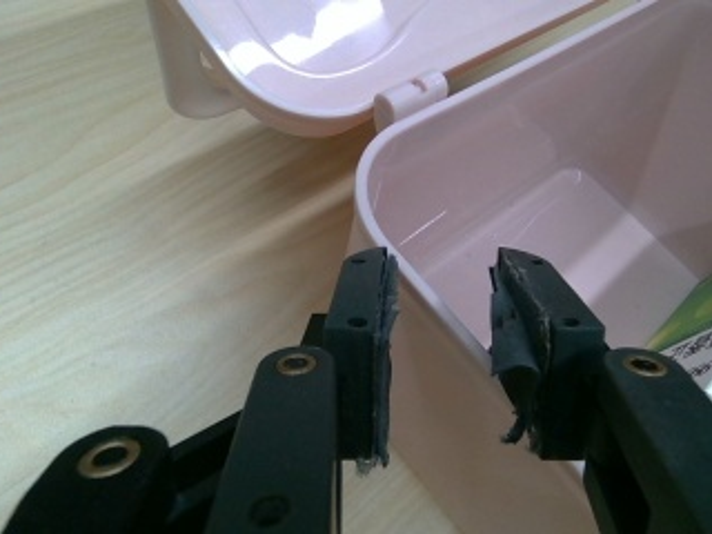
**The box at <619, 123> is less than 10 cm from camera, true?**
nope

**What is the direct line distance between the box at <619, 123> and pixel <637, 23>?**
8.3 cm

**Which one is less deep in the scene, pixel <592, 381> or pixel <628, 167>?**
pixel <592, 381>

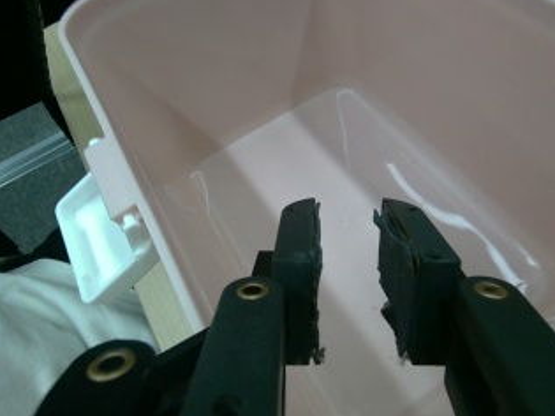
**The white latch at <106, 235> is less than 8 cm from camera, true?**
nope

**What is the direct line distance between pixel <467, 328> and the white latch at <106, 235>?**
11.9 cm

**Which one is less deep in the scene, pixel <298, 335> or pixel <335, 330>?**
pixel <298, 335>

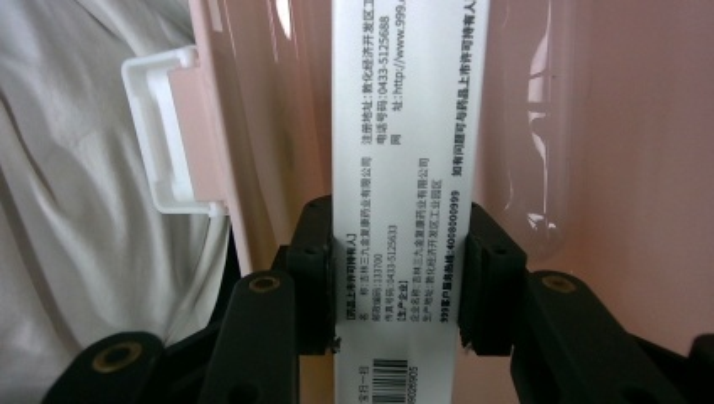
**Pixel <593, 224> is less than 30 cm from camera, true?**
yep

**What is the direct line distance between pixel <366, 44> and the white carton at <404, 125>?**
1.8 cm

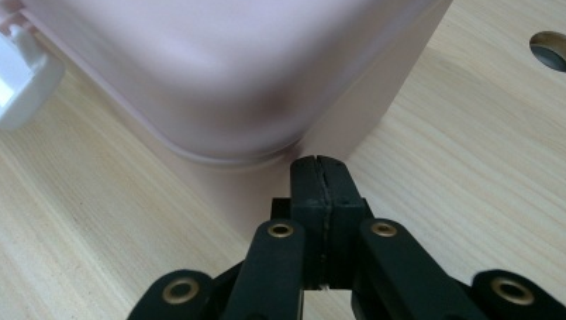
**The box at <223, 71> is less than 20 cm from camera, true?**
yep

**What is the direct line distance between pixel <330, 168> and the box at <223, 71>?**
4.5 cm

